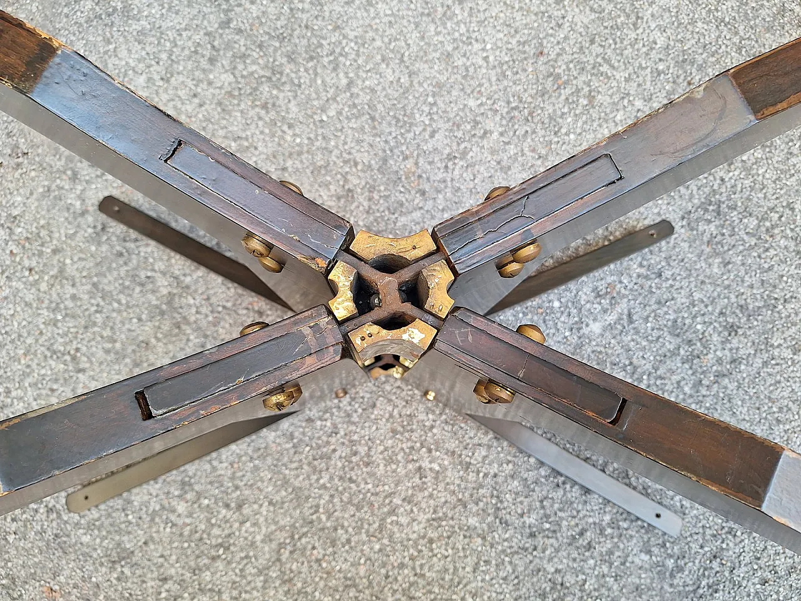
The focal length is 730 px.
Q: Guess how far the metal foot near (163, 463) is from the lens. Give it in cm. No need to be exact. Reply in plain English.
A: Looking through the camera, the metal foot near (163, 463) is about 52 centimetres away.
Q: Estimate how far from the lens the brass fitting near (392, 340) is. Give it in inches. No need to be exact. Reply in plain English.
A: From the viewpoint of this photo, the brass fitting near (392, 340) is 14 inches away.
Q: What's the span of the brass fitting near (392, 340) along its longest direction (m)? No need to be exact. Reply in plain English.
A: The actual length of the brass fitting near (392, 340) is close to 0.04 metres.
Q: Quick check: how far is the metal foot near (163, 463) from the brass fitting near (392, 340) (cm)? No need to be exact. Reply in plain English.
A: In the real scene, the metal foot near (163, 463) and the brass fitting near (392, 340) are separated by 24 centimetres, point to point.
